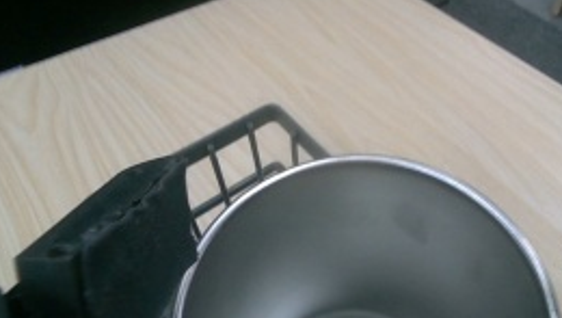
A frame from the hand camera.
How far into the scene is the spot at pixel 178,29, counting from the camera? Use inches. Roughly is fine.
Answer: 18
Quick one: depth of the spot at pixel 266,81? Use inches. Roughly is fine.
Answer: 15
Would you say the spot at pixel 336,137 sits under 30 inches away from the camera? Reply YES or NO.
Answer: YES
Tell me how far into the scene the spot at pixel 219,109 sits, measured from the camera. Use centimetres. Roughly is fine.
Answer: 37
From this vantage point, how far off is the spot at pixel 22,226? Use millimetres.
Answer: 315
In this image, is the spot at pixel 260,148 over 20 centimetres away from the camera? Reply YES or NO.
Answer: YES
